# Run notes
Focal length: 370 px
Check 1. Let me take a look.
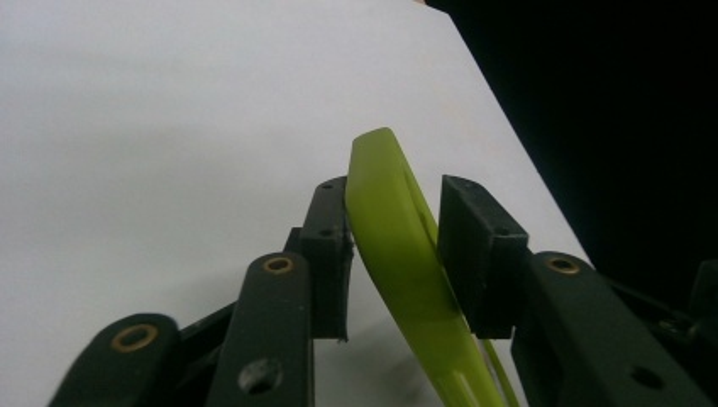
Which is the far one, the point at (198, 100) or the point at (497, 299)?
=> point at (198, 100)
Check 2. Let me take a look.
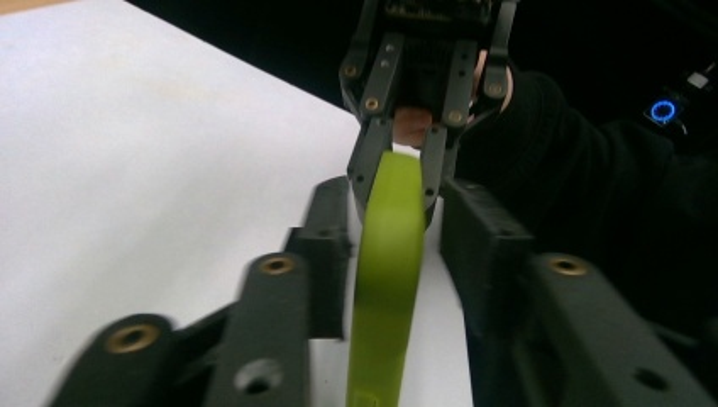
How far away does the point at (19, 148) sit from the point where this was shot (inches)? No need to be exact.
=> 10
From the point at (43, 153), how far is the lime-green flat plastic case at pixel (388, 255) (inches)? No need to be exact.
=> 12
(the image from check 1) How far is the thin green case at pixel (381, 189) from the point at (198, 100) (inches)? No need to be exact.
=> 6
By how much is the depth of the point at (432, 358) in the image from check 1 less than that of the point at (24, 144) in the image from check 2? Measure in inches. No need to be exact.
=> 6
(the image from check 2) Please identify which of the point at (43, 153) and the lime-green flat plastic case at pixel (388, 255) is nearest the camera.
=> lime-green flat plastic case at pixel (388, 255)
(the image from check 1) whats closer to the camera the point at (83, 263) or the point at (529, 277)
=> point at (529, 277)
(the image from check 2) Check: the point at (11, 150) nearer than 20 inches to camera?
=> Yes
